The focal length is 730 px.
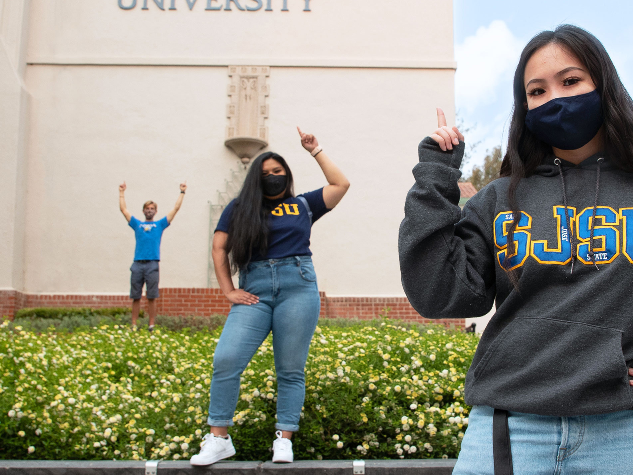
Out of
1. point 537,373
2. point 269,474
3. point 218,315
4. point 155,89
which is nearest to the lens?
point 537,373

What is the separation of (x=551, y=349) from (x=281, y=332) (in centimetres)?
266

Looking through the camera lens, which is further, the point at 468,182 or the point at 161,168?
the point at 468,182

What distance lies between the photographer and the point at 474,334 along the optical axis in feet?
27.5

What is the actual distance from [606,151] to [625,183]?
11 centimetres

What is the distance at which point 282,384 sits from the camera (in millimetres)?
4167

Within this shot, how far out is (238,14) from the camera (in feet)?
47.9

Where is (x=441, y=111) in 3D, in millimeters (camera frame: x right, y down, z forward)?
(353, -353, 2049)

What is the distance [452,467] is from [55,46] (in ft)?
42.5

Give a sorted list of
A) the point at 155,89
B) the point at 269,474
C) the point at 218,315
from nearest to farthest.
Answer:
the point at 269,474 → the point at 218,315 → the point at 155,89

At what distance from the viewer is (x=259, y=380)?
4853 mm

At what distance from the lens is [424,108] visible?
46.0 feet

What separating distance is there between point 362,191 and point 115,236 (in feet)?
15.4

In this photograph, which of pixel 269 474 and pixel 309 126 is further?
pixel 309 126

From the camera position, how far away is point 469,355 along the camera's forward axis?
5762mm

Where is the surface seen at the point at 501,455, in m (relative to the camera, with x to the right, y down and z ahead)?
(0.41, 0.48, 1.59)

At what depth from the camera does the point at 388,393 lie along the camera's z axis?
478cm

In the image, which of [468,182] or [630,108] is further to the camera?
[468,182]

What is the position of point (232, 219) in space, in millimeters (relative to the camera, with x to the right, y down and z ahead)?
(-492, -104, 4351)

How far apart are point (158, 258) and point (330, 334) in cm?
370

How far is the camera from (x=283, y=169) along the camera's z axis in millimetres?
4508

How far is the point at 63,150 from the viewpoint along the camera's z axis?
556 inches

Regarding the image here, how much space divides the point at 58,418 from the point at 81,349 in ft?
7.52
